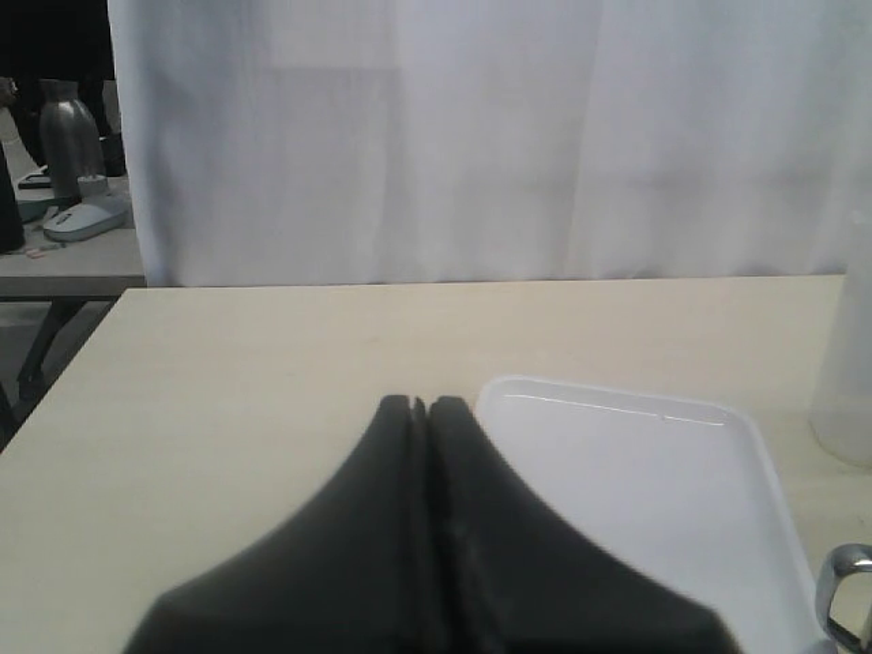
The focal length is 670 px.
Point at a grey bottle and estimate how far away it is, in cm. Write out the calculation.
Location: (68, 128)
Opposite edges: (57, 81), (79, 176)
Apparent size = √((79 - 57)² + (176 - 81)²) = 98 px
True size ≈ 16.3 cm
Depth = focal length × true size / apparent size = 670 × 16.3 / 98 = 111.4 cm
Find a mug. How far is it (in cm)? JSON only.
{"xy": [849, 559], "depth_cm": 31.4}
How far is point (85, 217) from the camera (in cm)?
112.2
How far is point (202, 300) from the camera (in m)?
0.68
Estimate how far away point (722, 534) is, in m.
0.40
